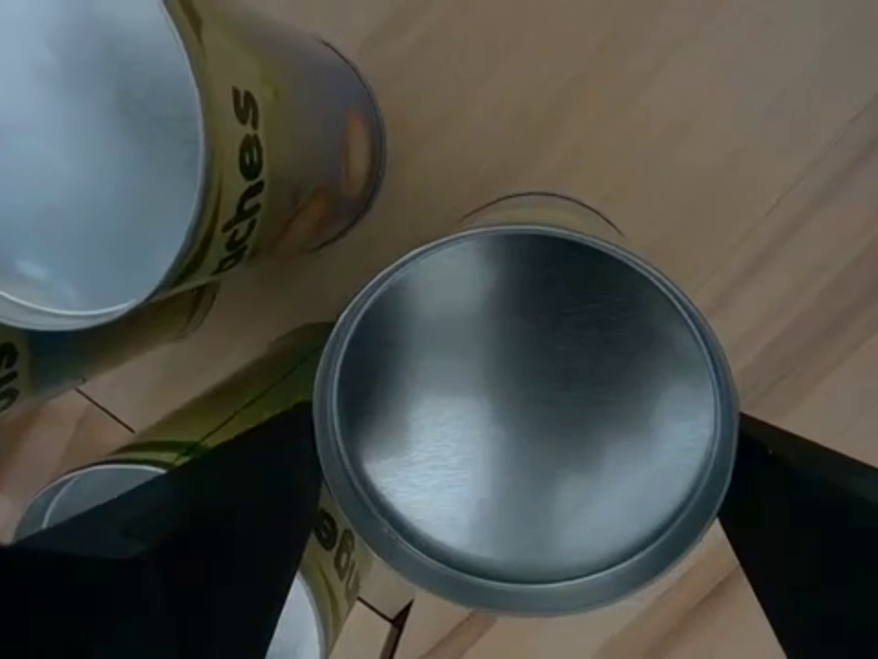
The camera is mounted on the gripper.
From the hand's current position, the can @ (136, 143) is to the left.
